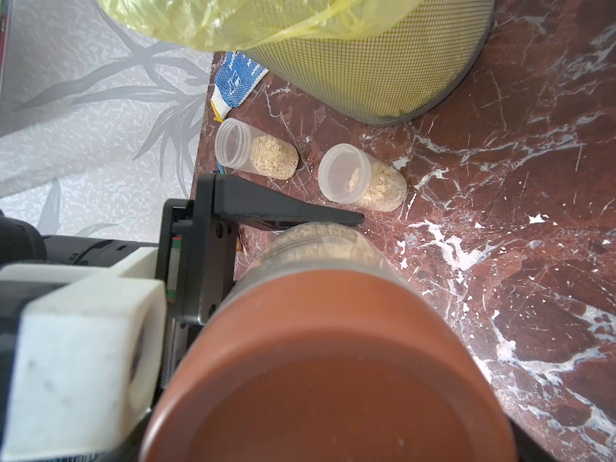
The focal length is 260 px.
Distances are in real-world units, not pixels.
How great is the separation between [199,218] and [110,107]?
26.16 inches

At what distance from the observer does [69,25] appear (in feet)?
1.763

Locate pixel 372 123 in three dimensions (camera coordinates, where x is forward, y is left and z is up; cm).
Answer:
(35.1, -8.9, 13.7)

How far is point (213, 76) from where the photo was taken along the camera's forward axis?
0.642 m

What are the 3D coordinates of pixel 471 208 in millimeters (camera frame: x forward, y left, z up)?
(283, -186, 24)

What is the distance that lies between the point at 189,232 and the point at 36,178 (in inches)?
26.29

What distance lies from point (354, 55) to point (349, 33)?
5.1 centimetres

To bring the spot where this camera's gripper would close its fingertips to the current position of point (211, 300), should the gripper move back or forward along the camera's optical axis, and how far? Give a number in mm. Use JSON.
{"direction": "forward", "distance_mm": 41}

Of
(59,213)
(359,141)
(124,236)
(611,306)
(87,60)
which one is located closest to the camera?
(611,306)

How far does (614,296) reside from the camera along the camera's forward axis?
210mm

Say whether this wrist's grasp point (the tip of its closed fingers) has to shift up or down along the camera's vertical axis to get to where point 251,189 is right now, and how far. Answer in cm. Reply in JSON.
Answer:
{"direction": "up", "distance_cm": 7.3}

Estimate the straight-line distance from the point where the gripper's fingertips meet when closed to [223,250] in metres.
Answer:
0.086

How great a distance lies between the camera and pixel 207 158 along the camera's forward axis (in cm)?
65.6

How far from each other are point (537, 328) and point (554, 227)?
9.5cm

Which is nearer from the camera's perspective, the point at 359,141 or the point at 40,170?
the point at 359,141

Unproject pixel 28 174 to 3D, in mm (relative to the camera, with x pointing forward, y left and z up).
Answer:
(562, 563, 106)

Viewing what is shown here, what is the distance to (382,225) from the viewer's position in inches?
13.91

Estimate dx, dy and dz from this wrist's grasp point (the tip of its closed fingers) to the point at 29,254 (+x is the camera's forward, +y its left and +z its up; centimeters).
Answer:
(3.6, 13.8, 4.1)

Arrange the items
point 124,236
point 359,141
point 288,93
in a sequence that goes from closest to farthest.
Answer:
point 359,141, point 288,93, point 124,236

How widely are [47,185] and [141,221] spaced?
7.50 inches

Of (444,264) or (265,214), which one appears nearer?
(265,214)

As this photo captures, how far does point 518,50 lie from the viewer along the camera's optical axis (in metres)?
0.257

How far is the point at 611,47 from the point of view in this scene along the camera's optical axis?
8.45 inches

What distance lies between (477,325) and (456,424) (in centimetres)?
28.7

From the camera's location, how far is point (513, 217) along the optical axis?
0.257 m

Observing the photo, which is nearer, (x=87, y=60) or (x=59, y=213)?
(x=87, y=60)

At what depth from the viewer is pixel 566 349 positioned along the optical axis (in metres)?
0.229
